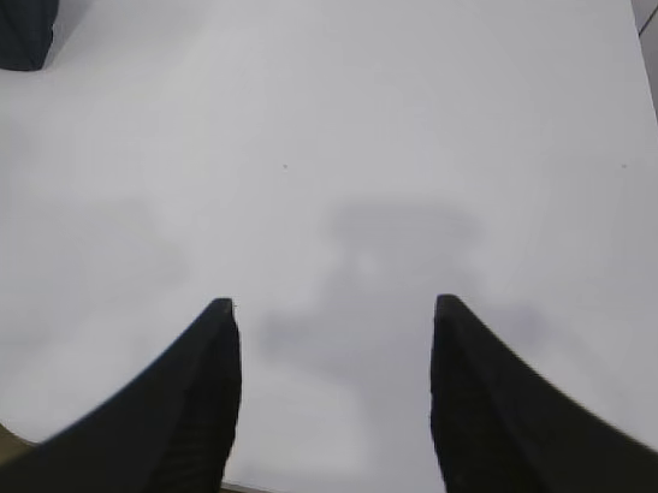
Of the spot at (455,268) and the spot at (517,35), the camera is closer to the spot at (455,268).
The depth of the spot at (627,455) is 6.9 cm.
A string stretched from the spot at (399,155) to the spot at (455,268) would measure 10.2 cm.
The depth of the spot at (532,47) exceeds that of the spot at (118,196) by 13.8 cm.
Taking depth into account, the spot at (532,47) and the spot at (638,104) are 10.6 cm apart.
